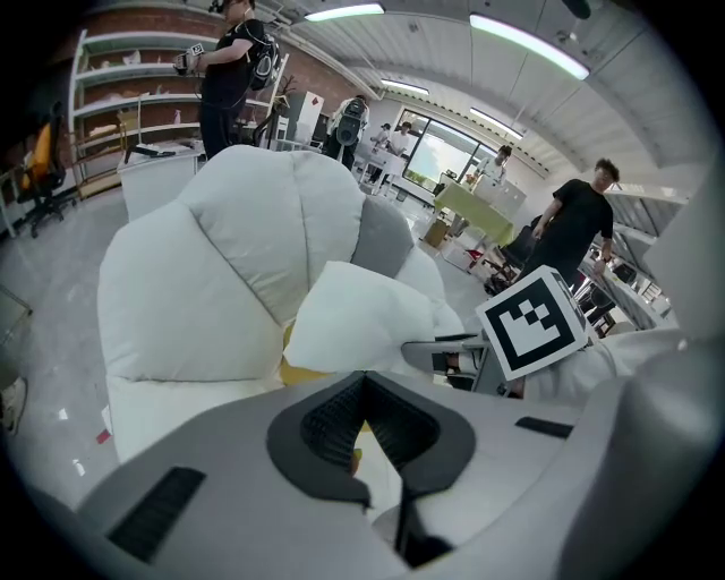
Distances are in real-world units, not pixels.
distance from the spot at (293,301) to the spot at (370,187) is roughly 363.4 cm
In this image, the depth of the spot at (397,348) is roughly 22.1 cm.
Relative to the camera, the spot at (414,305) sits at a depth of 23.1 cm.
